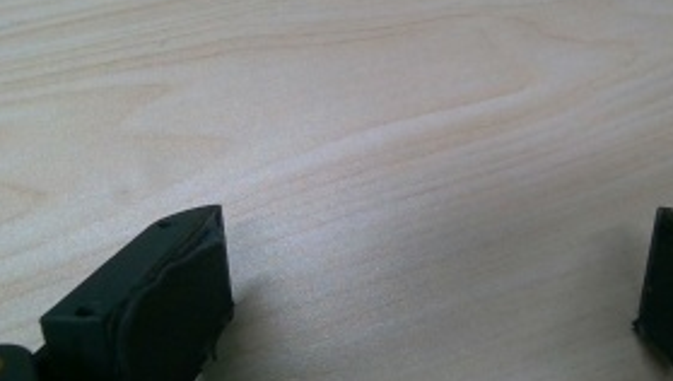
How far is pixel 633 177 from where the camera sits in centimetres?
11.3

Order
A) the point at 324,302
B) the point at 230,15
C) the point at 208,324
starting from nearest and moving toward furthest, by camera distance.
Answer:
the point at 208,324
the point at 324,302
the point at 230,15

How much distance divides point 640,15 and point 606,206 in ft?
0.209

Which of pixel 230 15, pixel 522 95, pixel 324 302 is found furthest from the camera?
pixel 230 15

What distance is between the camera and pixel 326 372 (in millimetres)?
99

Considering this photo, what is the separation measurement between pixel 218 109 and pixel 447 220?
63 mm

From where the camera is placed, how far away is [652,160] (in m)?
0.115

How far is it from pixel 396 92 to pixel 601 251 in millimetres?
61

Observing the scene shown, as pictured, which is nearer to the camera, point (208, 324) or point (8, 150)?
point (208, 324)

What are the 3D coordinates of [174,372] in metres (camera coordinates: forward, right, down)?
(0.074, -0.022, 0.025)

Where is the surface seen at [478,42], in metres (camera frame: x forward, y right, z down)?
(0.138, 0.038, -0.039)

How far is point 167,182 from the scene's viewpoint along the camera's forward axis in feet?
0.407

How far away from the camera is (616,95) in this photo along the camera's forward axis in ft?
0.410

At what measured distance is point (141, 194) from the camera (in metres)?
0.123

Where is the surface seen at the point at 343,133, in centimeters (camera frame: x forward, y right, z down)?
(12.6, 0.2, -1.3)

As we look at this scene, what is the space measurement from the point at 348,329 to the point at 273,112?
0.057m

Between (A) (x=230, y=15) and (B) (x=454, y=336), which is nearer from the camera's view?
(B) (x=454, y=336)

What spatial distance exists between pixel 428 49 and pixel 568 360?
84 mm

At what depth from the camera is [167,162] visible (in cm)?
12.7

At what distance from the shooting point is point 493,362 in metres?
0.096

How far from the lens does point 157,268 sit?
73 mm

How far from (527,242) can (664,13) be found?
0.276 feet

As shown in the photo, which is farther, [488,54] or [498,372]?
[488,54]
